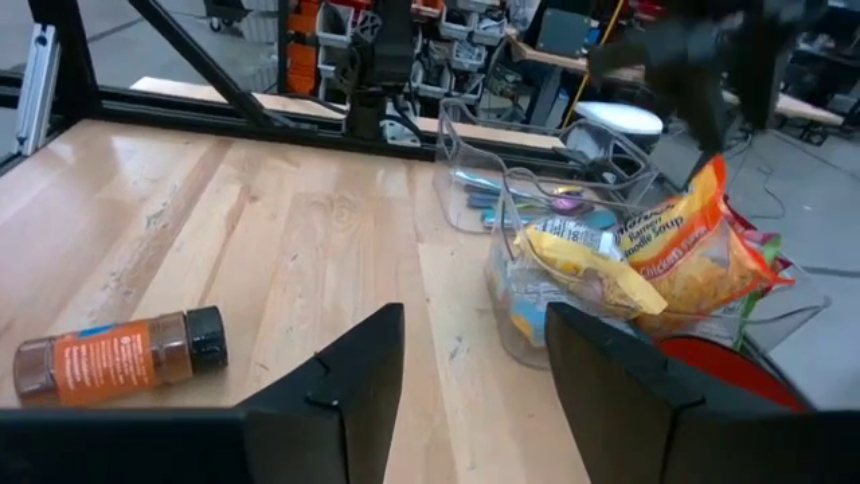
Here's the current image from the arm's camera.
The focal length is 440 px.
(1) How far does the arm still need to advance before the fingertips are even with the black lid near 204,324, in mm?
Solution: 152 millimetres in the pointing direction.
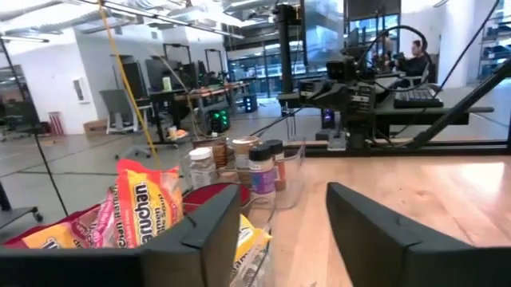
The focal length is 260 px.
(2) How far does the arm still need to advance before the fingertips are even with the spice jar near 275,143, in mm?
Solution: 410 millimetres in the pointing direction.
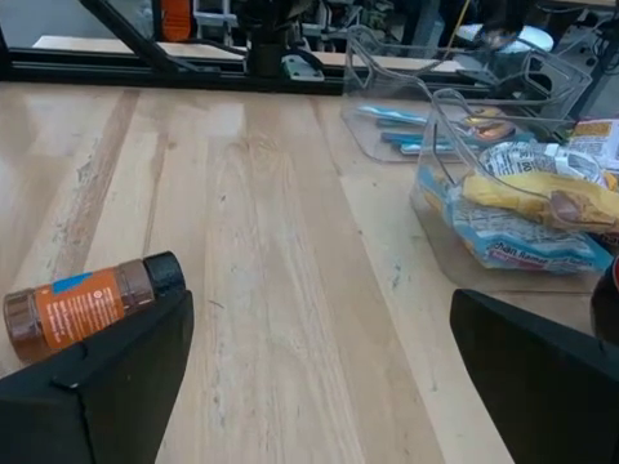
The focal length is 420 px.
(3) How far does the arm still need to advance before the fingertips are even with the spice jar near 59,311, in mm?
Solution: 117 millimetres in the pointing direction.
